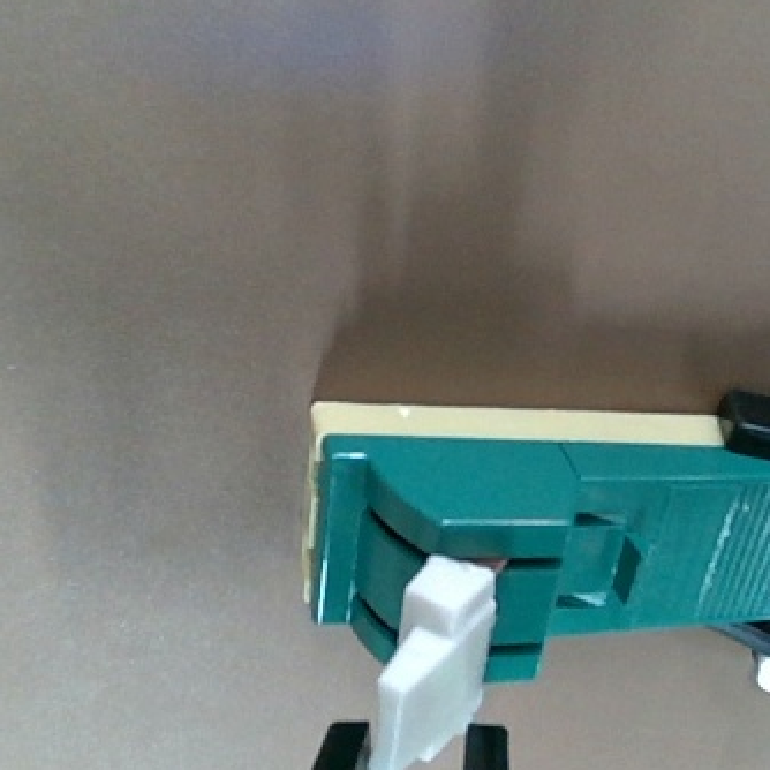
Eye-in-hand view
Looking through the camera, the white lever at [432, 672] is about 0.150 metres away.
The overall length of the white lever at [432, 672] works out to 0.036 metres.
